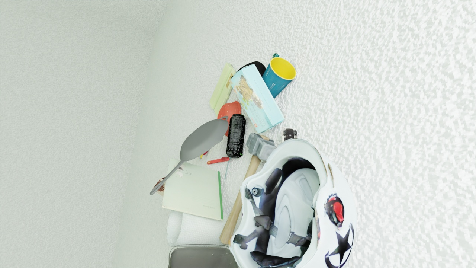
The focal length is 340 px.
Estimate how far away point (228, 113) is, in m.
1.177
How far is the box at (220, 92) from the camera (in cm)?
133.5
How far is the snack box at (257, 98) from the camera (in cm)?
91.8
